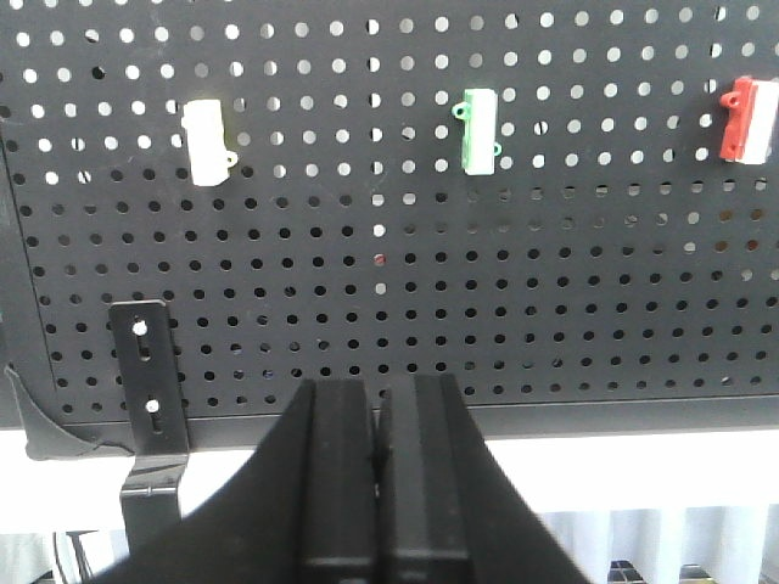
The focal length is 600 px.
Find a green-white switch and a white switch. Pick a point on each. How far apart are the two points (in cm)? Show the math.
Green-white switch: at (480, 133), depth ≈ 27.8 cm
White switch: at (208, 142), depth ≈ 27.7 cm
Offset across the image ≈ 12.5 cm
Depth offset = 27.8 − 27.7 = 0.1 cm
Distance = √(offset across the image² + depth offset²) = √(12.5² + 0.1²) = 12.5 cm
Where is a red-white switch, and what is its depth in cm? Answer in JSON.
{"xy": [745, 121], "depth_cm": 28.0}
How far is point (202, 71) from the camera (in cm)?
28.6
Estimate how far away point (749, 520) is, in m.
1.209
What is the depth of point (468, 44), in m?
0.286
